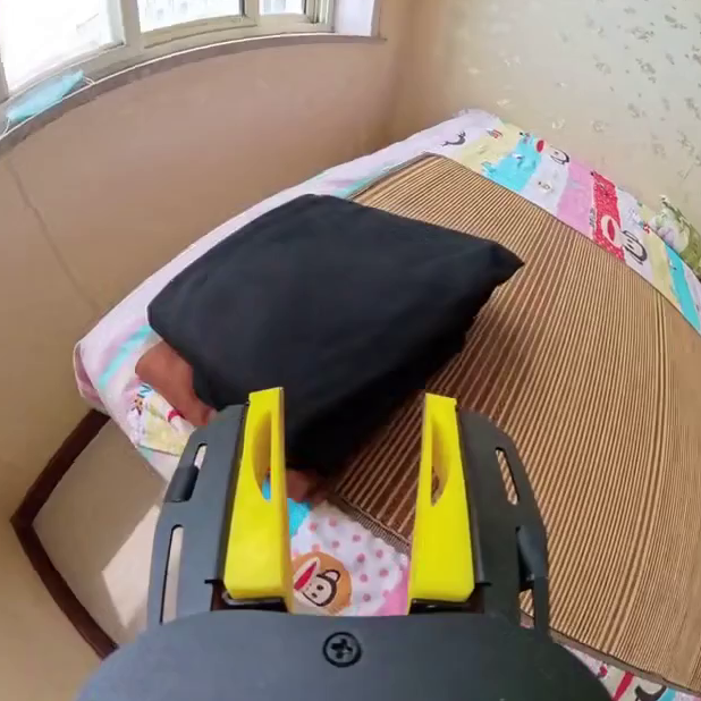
The distance between the lens and the point at column 585, row 487 is 312mm.
Seen from the camera, the point at column 607, row 351 lies further off than the point at column 579, row 546 by about 197mm.
Looking through the camera, the point at column 516, row 276 is about 533mm away.
Going straight from the point at column 334, row 481 to the point at column 579, row 546 covers 301mm.
distance from the point at column 337, row 479 to the point at column 607, row 351 is roughly 521mm
